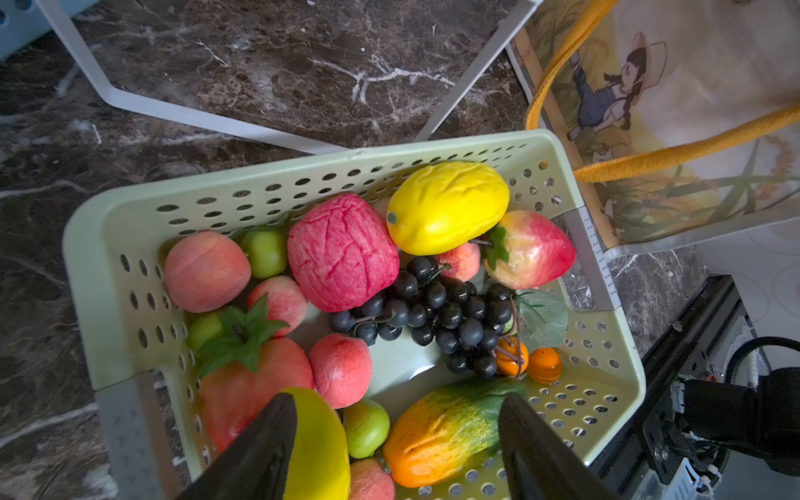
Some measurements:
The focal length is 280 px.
[INFO] delta to the yellow melon at column 448, row 207 (gripper frame): Right by 3.0cm; up by 3.8cm; forward by 8.5cm.
[INFO] finger-to-yellow fruit at column 320, row 442 gap: 3.6cm.
[INFO] fingertip approach distance the green basket at column 108, row 242: 3.5cm.
[INFO] tool-frame move to the orange-green mango at column 442, row 428: Right by 3.1cm; down by 8.9cm; forward by 5.1cm.
[INFO] the green basket at column 108, row 242 left or right of hand: Left.
